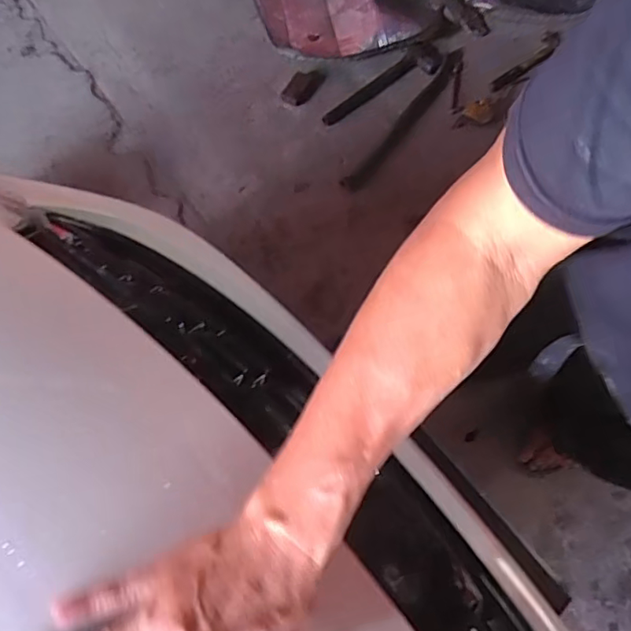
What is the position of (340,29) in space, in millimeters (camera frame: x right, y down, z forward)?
(70, -820, 1618)

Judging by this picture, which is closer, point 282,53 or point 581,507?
point 581,507

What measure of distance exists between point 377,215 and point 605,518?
858mm

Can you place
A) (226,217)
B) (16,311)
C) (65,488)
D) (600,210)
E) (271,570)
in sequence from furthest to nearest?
(226,217)
(16,311)
(65,488)
(271,570)
(600,210)

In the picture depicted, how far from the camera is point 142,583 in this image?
33.5 cm

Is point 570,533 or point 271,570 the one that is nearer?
point 271,570

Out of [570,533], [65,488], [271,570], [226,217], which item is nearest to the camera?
[271,570]

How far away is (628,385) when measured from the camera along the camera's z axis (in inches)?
16.28

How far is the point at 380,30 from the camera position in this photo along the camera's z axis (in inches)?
62.47

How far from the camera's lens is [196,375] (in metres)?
0.451

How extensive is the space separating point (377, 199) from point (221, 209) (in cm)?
40.0

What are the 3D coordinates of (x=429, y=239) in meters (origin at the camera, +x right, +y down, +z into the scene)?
(0.069, -0.046, 0.340)

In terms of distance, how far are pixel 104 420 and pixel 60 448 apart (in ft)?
0.112

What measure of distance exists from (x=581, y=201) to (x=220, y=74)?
1.485 metres

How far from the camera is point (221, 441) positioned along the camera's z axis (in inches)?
16.37

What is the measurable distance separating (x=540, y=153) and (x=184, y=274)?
1.533 feet

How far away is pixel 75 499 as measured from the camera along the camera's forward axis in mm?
367

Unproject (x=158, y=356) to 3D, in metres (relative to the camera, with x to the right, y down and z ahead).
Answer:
(-0.126, 0.033, 0.447)

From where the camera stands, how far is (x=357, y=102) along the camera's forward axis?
154.7cm

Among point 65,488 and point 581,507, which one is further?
point 581,507

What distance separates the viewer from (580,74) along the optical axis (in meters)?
0.243

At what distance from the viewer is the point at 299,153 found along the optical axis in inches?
59.17

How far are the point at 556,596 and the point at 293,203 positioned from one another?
1055 millimetres
